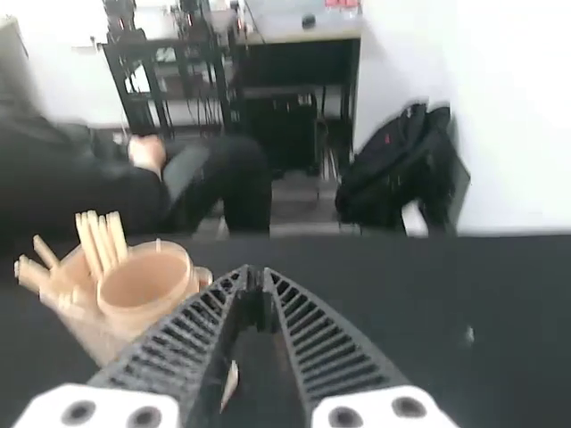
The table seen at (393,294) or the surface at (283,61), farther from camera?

Looks like the surface at (283,61).

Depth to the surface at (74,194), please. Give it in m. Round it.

0.69 meters.

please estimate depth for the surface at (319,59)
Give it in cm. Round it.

The camera is 154 centimeters from the surface at (319,59).

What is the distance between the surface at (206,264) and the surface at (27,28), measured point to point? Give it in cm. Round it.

Around 191 centimeters, point to point.

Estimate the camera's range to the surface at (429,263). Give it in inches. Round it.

20 inches.

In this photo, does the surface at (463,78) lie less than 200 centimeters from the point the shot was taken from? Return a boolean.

True

